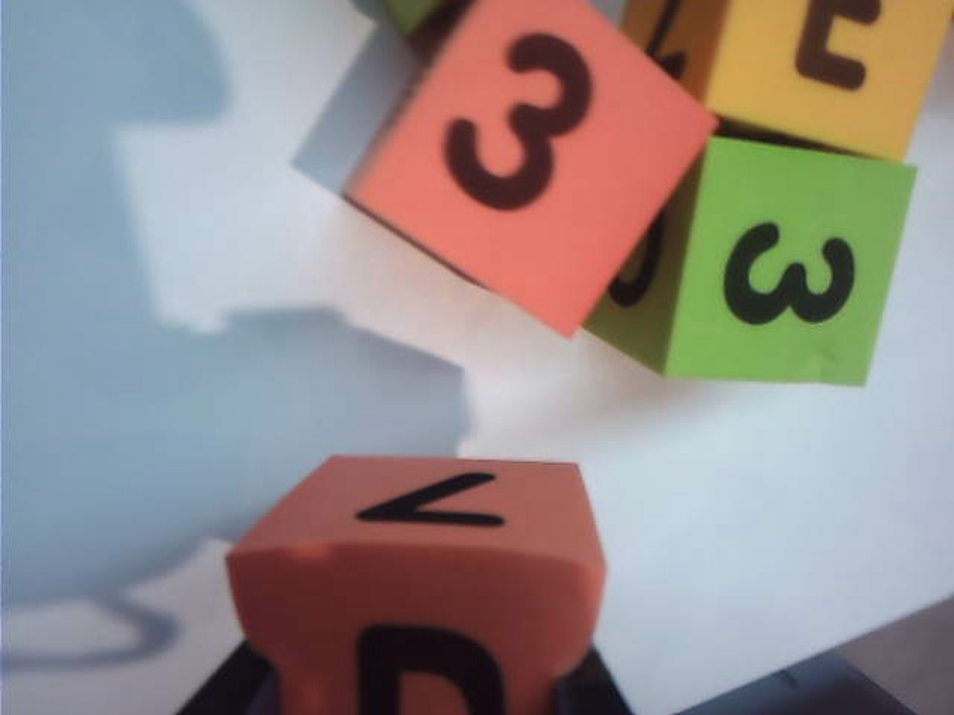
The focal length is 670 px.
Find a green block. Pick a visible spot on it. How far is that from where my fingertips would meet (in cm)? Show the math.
Where the fingertips would meet: pixel (423, 630), depth ~ 9.5 cm
Green block: pixel (766, 276), depth ~ 14.3 cm
Ahead = object depth - fingertip depth = 14.3 - 9.5 = 4.8 cm
Right of the fingertips ~ 6.7 cm
Down from the fingertips ~ -5.5 cm
Total distance = sqrt(ahead**2 + right**2 + down**2) = sqrt(4.8**2 + 6.7**2 + (-5.5)**2) = 9.9 cm
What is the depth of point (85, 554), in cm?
17.3
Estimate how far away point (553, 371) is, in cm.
19.2
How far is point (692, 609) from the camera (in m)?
0.23
